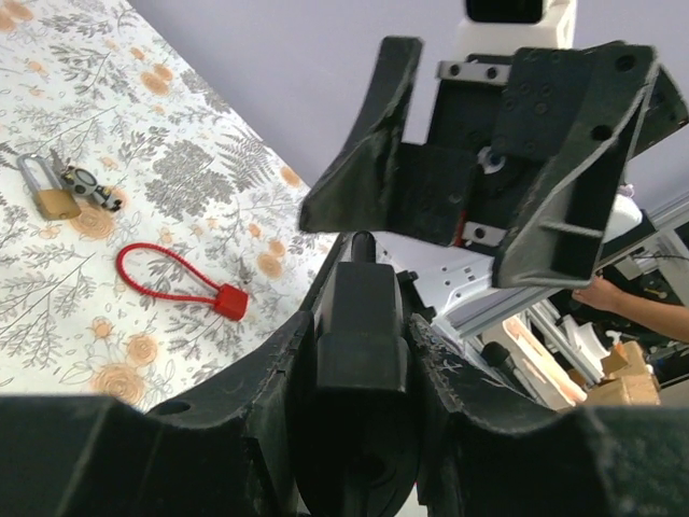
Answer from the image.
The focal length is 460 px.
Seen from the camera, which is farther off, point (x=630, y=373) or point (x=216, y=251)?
Point (x=630, y=373)
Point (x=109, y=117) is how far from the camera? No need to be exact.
0.56 m
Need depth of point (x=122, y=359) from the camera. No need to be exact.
0.41 m
